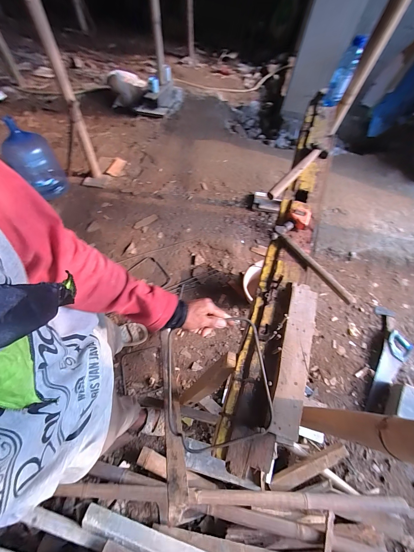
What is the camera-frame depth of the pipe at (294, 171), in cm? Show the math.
Opposite edges: (318, 148), (269, 198)
Real span across the view: about 22.6 cm
Span in pixels = sqrt((318 - 269)^2 + (198 - 148)^2) = 70 px
Focal length: about 240 px
Depth = focal length * real span / span in pixels = 240 * 22.6 / 70 = 77.5 cm
